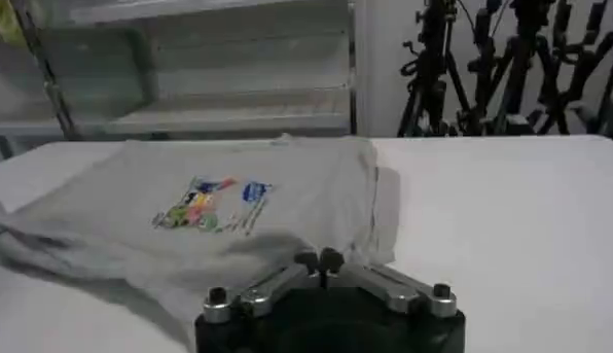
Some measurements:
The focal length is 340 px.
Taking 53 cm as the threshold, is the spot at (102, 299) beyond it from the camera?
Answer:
No
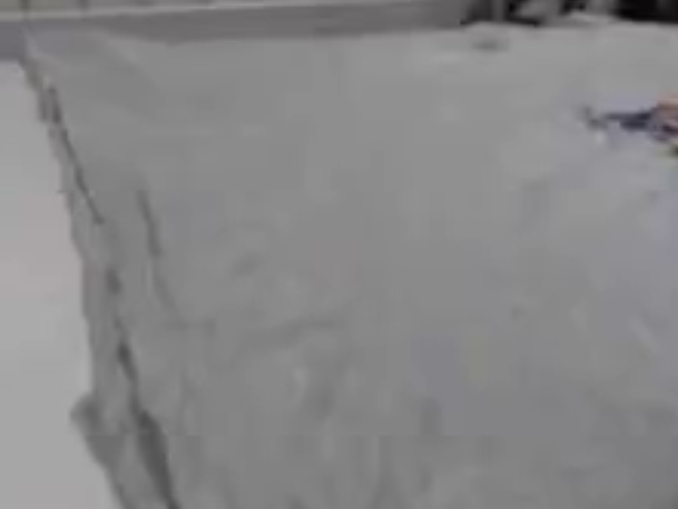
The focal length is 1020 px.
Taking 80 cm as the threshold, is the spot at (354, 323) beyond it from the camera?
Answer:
No
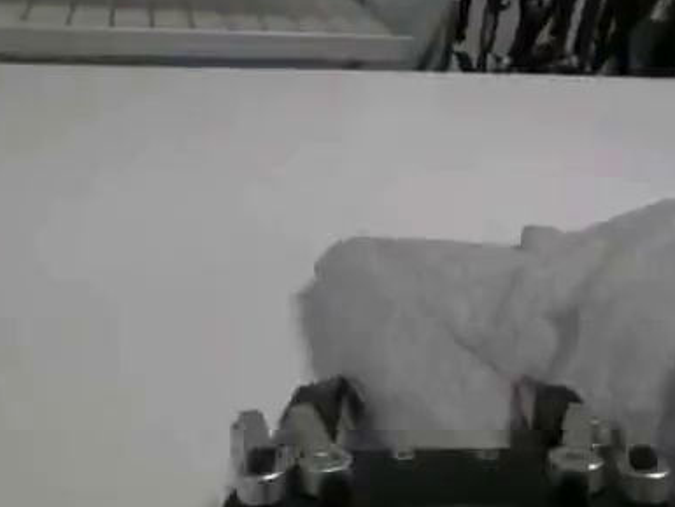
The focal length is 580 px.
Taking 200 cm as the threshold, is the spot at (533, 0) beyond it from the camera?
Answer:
No
